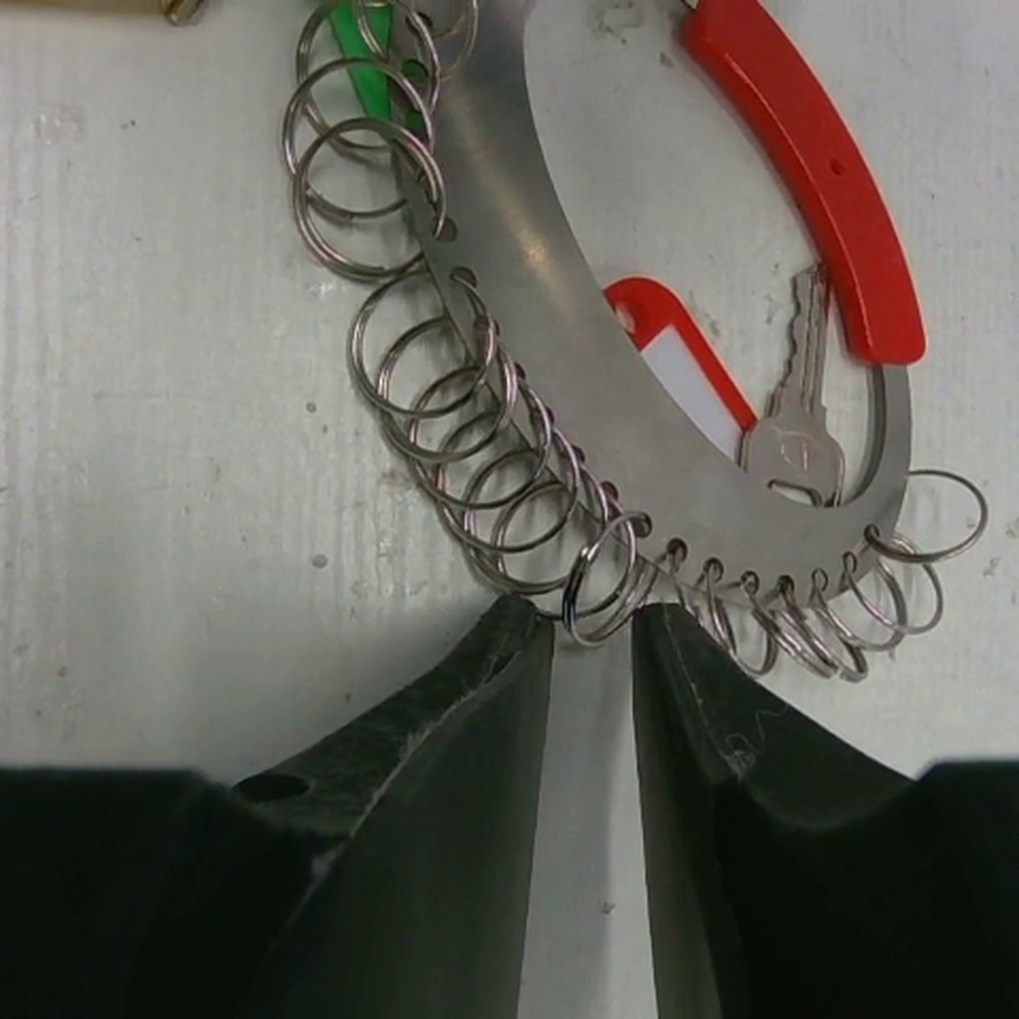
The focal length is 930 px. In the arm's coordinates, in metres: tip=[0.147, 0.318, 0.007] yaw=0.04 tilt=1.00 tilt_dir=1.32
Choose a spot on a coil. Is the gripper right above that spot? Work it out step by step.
Coil: pixel (540, 521)
Where the gripper would land: (573, 619)
Error right in the image ≈ -0.005 m
Error up in the image ≈ 0.016 m
Image right, in the arm's axes = (cos(yaw), sin(yaw)) = (cos(0.04), sin(0.04)) = (0.999, 0.040)
Image up, in the arm's axes = (-sin(yaw), cos(yaw)) = (-0.040, 0.999)
Move = error right × image right + error up × image up = -0.005 × (0.999, 0.040) + 0.016 × (-0.040, 0.999) = (-0.006, 0.016) m
Target = tip + move = (0.147, 0.318) + (-0.006, 0.016) = (0.141, 0.334) m
Distance to move = √((-0.006)² + 0.016²) = 0.017 m
Lined up (within 0.02 m)? 0.017 < 0.02, so yes
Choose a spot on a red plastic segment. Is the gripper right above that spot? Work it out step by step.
Red plastic segment: pixel (814, 153)
Where the gripper would land: (573, 619)
Error right in the image ≈ 0.048 m
Error up in the image ≈ 0.087 m
Image right, in the arm's axes = (cos(yaw), sin(yaw)) = (cos(0.04), sin(0.04)) = (0.999, 0.040)
Image up, in the arm's axes = (-sin(yaw), cos(yaw)) = (-0.040, 0.999)
Move = error right × image right + error up × image up = 0.048 × (0.999, 0.040) + 0.087 × (-0.040, 0.999) = (0.044, 0.089) m
Target = tip + move = (0.147, 0.318) + (0.044, 0.089) = (0.191, 0.407) m
Distance to move = √(0.044² + 0.089²) = 0.099 m
Lined up (within 0.02 m)? 0.099 ≥ 0.02, so no
